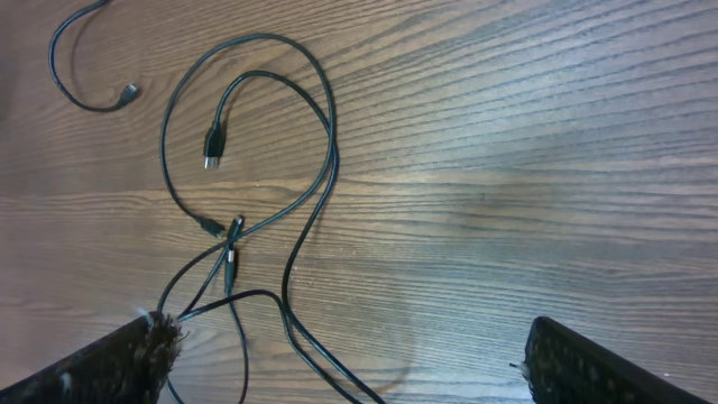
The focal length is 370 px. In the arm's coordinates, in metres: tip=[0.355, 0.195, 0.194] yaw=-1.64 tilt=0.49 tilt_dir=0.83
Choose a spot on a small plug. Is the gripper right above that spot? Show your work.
Small plug: at (215, 134)
Spot straight below the gripper: (458, 214)
Error right in the image: about -0.230 m
Error up in the image: about 0.062 m
Image right, in the arm's axes = (cos(yaw), sin(yaw)) = (cos(-1.64), sin(-1.64)) = (-0.069, -0.998)
Image up, in the arm's axes = (-sin(yaw), cos(yaw)) = (0.998, -0.069)
Move = error right * image right + error up * image up = -0.230 * (-0.069, -0.998) + 0.062 * (0.998, -0.069) = (0.078, 0.225) m
New position = tip + move = (0.355, 0.195) + (0.078, 0.225) = (0.433, 0.420) m
Length of the move = sqrt(0.078^2 + 0.225^2) = 0.238 m
Lined up (within 0.02 m)? 0.238 >= 0.02, so no
